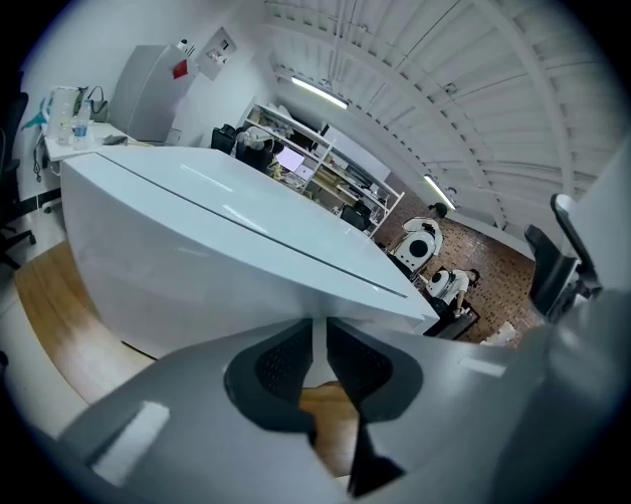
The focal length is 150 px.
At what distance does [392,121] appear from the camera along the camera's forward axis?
2.338 meters

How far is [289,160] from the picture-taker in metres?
2.561

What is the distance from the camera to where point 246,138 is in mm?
1316

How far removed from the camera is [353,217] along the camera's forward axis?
2.515m

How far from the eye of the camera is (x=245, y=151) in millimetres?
1473

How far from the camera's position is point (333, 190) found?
3.244 meters

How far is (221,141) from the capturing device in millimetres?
1726

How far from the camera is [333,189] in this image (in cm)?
324.1

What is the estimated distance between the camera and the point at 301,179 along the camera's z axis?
8.565 ft
